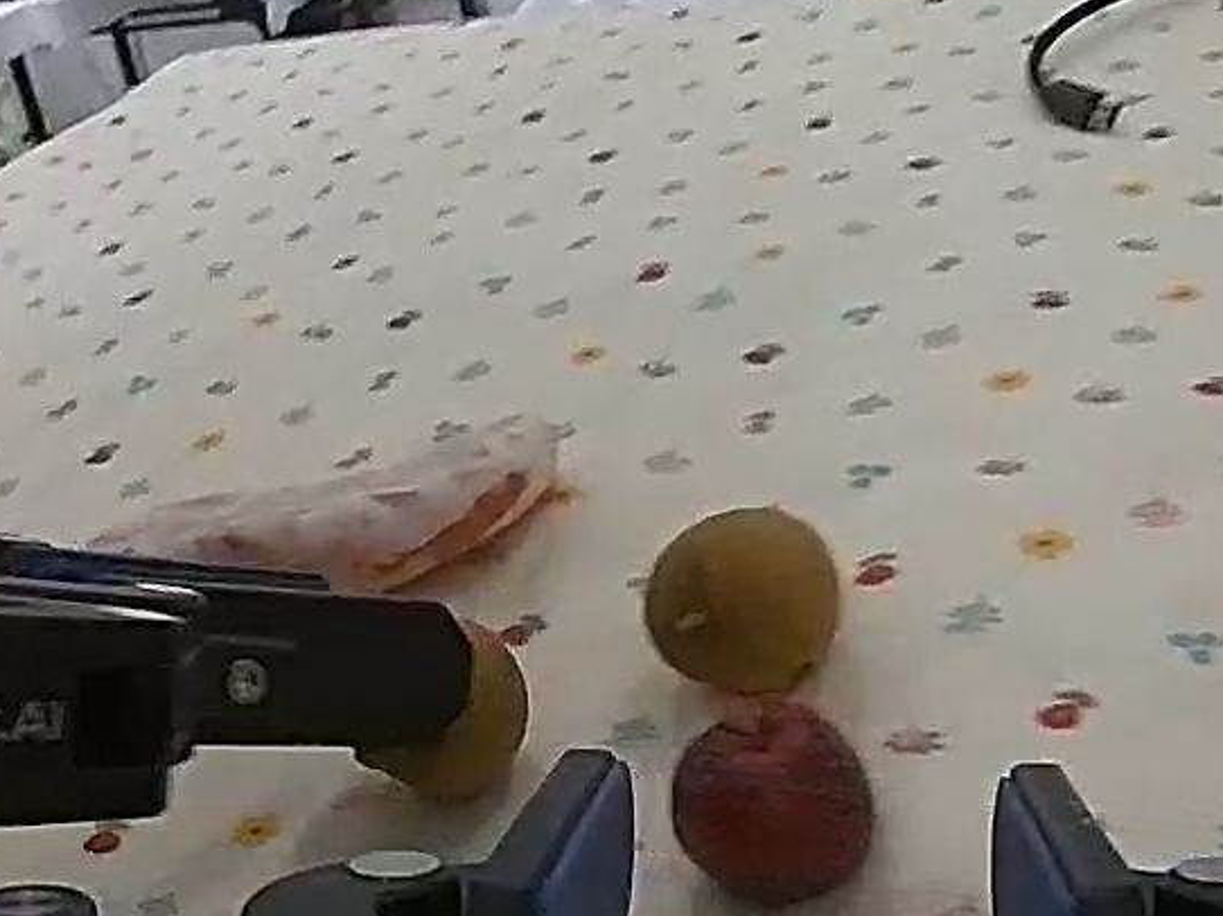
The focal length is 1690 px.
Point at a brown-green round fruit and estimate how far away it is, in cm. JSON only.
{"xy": [743, 587], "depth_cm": 23.3}
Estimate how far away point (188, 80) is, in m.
0.583
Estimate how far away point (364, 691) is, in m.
0.201
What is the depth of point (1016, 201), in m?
0.369
